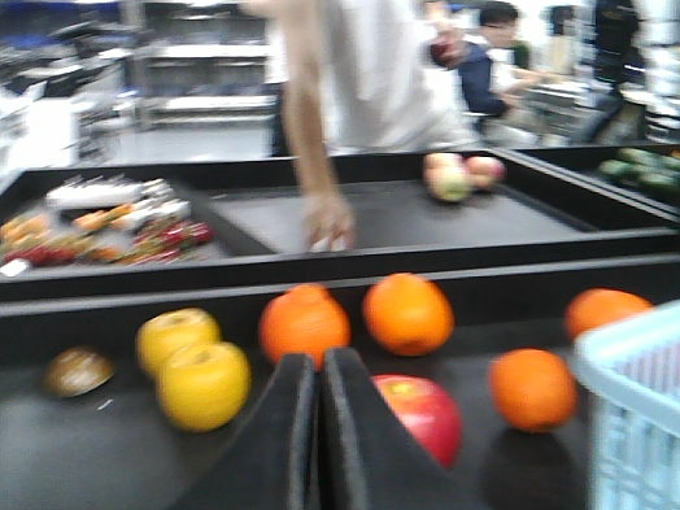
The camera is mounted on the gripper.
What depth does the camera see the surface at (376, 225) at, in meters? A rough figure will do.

1.28

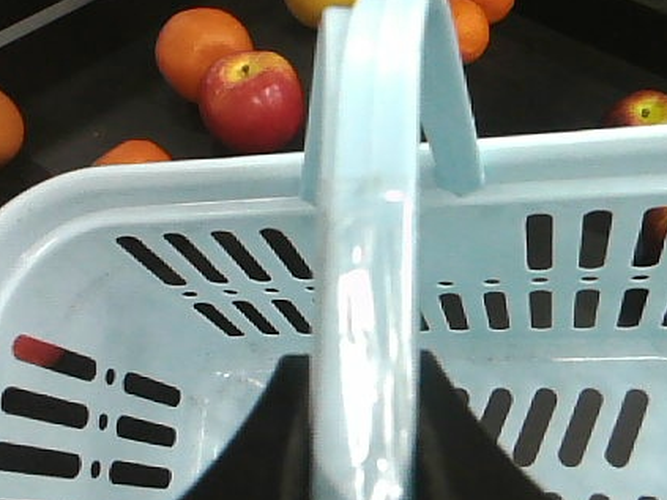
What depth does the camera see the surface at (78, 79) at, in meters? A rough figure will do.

0.82

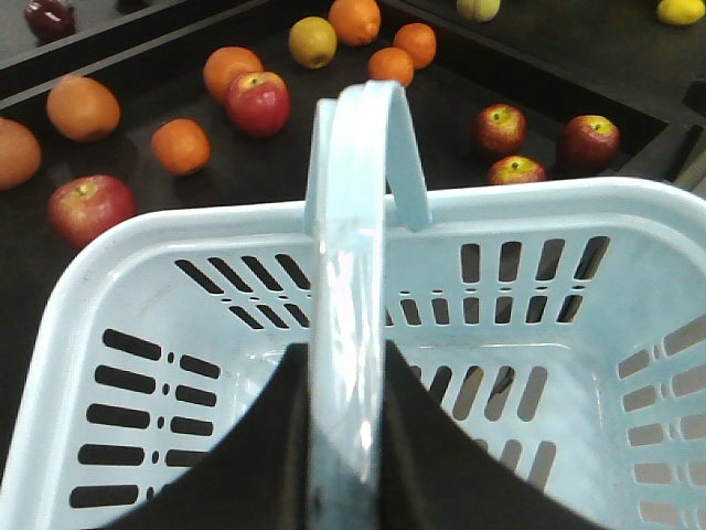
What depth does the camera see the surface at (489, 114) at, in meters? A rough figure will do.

0.73

